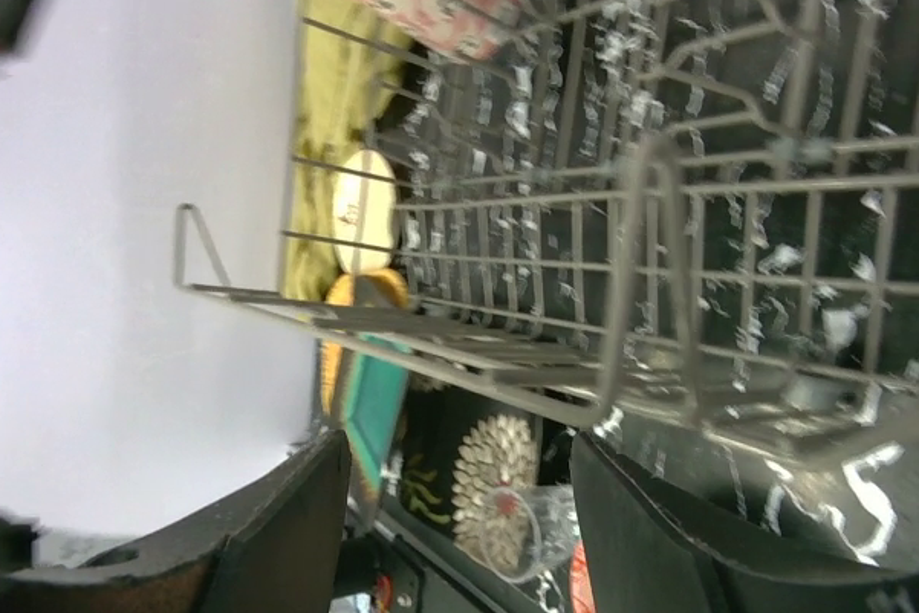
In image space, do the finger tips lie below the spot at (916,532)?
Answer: No.
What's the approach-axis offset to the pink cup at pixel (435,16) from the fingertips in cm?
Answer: 38.0 cm.
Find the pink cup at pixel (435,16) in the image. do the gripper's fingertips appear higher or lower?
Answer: Lower.
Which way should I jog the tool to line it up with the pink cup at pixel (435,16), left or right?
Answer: Left.
